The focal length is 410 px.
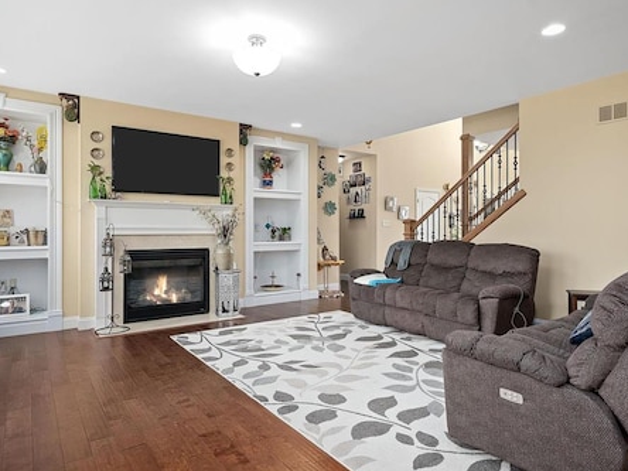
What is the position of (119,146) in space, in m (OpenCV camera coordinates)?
(-2.41, -1.10, 5.00)

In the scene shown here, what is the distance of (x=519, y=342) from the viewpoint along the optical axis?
1972 millimetres

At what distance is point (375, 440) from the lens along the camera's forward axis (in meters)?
2.23

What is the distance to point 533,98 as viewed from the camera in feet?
15.8

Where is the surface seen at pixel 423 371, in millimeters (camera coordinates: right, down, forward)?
(885, 1100, 3293)

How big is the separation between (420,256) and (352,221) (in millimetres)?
4176

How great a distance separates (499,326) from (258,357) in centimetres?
222

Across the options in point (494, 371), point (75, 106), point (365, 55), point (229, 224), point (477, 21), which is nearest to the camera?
point (494, 371)

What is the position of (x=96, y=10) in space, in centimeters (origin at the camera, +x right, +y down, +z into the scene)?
(-154, -159, 287)

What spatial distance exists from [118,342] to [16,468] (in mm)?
2303

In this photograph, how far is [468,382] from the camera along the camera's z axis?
6.71 ft

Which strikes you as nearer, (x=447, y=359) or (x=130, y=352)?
(x=447, y=359)

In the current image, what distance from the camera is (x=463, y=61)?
3799 mm

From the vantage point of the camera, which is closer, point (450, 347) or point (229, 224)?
point (450, 347)

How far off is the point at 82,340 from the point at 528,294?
15.1ft

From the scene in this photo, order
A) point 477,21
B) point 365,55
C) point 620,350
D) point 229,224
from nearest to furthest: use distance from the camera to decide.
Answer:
1. point 620,350
2. point 477,21
3. point 365,55
4. point 229,224

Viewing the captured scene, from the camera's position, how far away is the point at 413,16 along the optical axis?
3001mm

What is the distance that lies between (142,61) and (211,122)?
197 cm

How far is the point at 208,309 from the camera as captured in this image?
18.1 ft

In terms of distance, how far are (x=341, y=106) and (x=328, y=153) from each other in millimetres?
2582

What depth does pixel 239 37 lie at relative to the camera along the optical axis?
3278 millimetres

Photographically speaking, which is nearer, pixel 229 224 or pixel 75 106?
pixel 75 106

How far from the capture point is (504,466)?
1974 millimetres
